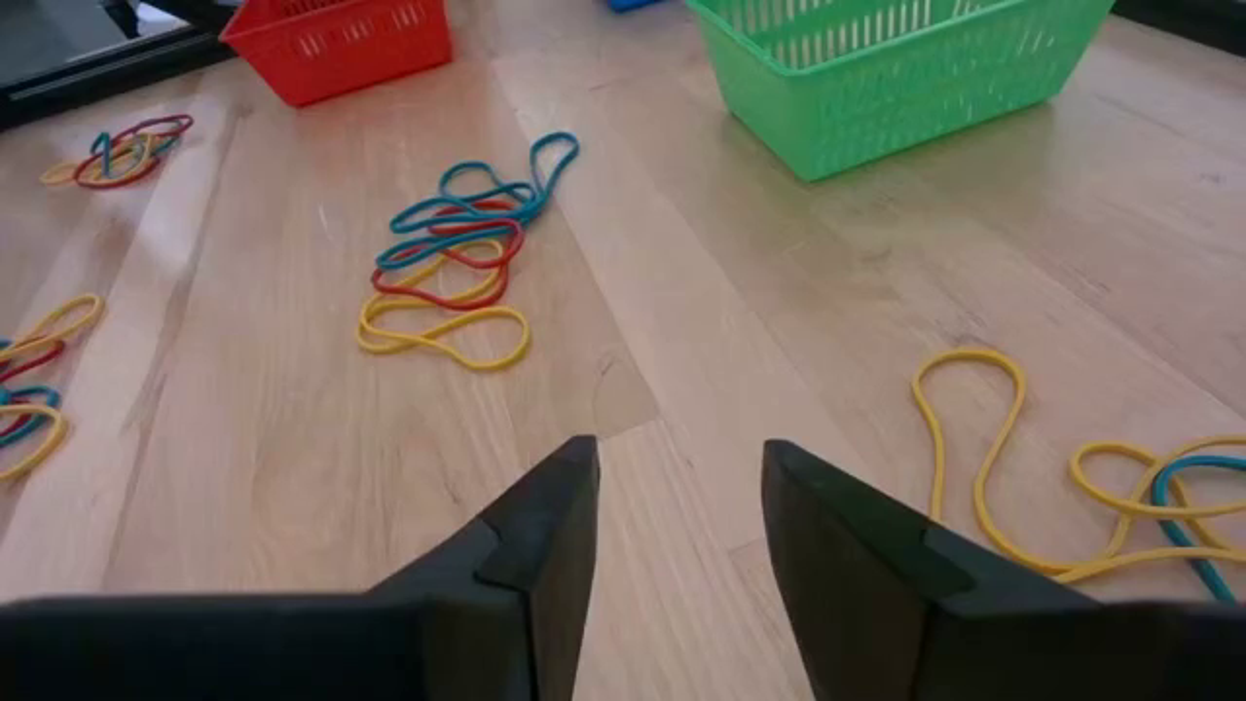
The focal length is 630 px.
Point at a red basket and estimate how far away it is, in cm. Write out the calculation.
Location: (326, 47)
Edge pixels: (238, 52), (450, 52)
Size in the image = 450 - 238 = 212 px
Actual size ~ 13.6 cm
Distance = focal length * actual size / size in the image = 630 * 13.6 / 212 = 40.4 cm
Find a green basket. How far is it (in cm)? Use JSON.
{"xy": [853, 76], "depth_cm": 22.8}
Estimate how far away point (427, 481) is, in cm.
20.5
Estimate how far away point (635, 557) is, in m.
0.174
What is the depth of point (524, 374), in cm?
22.9
